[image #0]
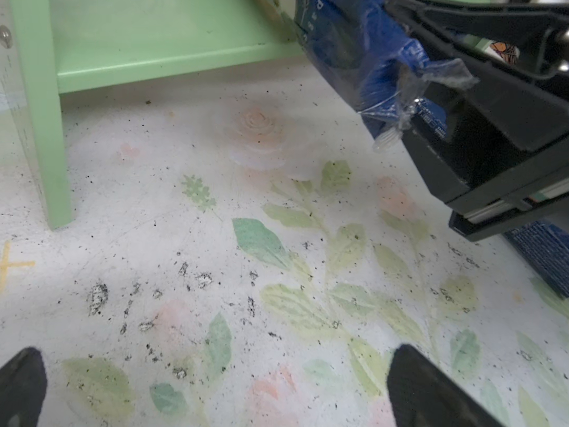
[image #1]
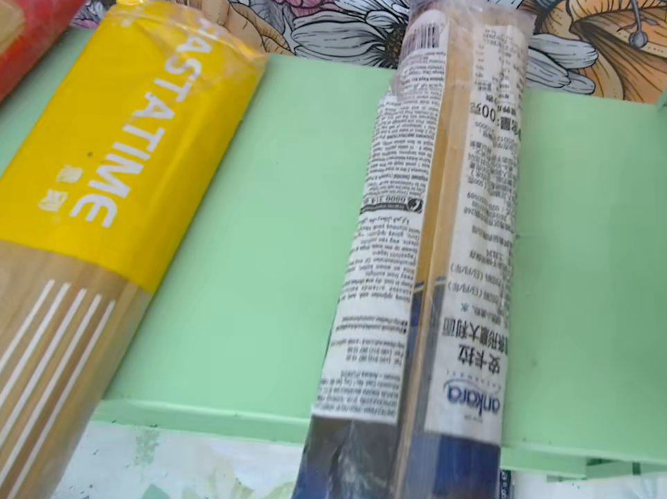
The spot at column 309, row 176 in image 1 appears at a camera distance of 26.0 cm.
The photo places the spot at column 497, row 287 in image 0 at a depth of 36.7 cm.
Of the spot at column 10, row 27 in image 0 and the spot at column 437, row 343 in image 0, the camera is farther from the spot at column 437, row 343 in image 0.
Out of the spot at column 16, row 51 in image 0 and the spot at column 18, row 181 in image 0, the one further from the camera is the spot at column 18, row 181 in image 0.
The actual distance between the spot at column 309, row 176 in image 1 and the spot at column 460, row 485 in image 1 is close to 16.2 cm.
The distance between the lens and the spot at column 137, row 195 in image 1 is 23.3 cm.
